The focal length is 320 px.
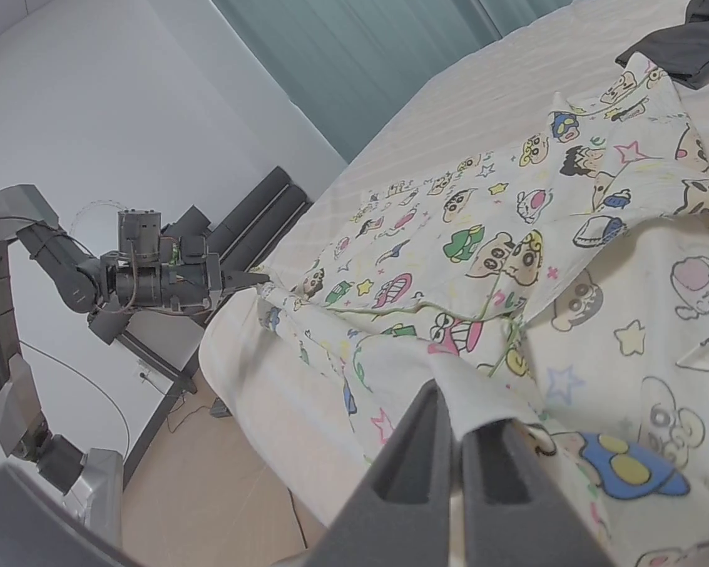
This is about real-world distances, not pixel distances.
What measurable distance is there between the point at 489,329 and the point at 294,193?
2431 millimetres

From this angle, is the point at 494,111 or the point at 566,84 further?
the point at 494,111

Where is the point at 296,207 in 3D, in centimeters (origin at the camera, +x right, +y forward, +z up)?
(-44.6, 244.3, 55.4)

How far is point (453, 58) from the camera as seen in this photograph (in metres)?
1.313

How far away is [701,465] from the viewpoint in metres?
0.068

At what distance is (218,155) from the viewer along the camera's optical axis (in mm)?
2276

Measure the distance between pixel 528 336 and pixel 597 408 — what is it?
6.5 cm

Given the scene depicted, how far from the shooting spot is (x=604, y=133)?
21.3 cm

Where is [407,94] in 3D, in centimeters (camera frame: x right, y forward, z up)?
(27.1, 167.8, 110.4)

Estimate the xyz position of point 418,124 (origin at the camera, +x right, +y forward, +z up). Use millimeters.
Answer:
(163, 811, 437)

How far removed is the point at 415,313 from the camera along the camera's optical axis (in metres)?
0.273

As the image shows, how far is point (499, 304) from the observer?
0.203 metres

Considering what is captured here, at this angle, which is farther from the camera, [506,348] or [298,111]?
[298,111]

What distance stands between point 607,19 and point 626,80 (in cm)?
42.7

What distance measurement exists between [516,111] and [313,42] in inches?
76.08

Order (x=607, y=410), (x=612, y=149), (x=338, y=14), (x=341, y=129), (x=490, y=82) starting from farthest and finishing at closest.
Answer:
(x=341, y=129) > (x=338, y=14) > (x=490, y=82) > (x=612, y=149) > (x=607, y=410)

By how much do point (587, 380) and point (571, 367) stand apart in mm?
13

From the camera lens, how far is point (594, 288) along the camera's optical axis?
0.505ft

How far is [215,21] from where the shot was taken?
6.661ft

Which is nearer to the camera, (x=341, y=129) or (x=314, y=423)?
(x=314, y=423)

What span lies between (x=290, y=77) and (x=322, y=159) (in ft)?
2.364

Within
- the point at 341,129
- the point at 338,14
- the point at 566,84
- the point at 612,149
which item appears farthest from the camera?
the point at 341,129

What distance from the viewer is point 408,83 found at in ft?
5.300
